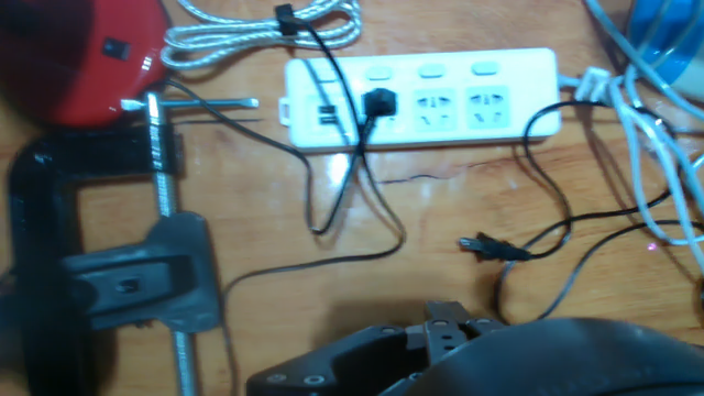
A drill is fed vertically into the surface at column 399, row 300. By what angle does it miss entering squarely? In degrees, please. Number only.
0
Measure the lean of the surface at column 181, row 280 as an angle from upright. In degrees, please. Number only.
58
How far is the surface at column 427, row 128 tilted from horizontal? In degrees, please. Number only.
5
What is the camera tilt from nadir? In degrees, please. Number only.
2
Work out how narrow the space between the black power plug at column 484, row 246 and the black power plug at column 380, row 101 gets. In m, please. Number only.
0.11
